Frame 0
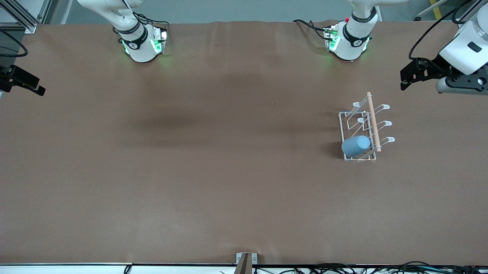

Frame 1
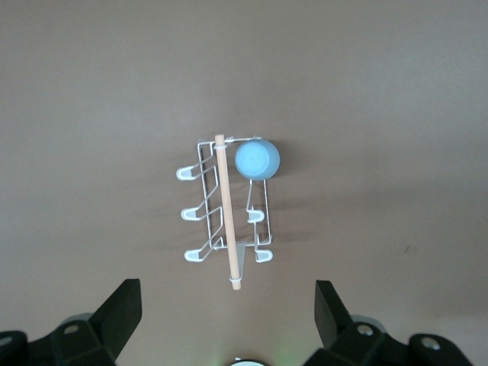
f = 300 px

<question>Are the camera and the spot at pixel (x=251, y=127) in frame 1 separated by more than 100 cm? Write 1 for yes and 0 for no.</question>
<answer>0</answer>
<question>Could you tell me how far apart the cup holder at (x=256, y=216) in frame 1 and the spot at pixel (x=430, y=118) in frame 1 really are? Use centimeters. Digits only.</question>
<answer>41.3</answer>
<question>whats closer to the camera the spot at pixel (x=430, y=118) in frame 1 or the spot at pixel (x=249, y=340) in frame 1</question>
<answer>spot at pixel (x=430, y=118) in frame 1</answer>
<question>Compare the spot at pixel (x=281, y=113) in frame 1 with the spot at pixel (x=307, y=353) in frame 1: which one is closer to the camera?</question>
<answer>spot at pixel (x=281, y=113) in frame 1</answer>
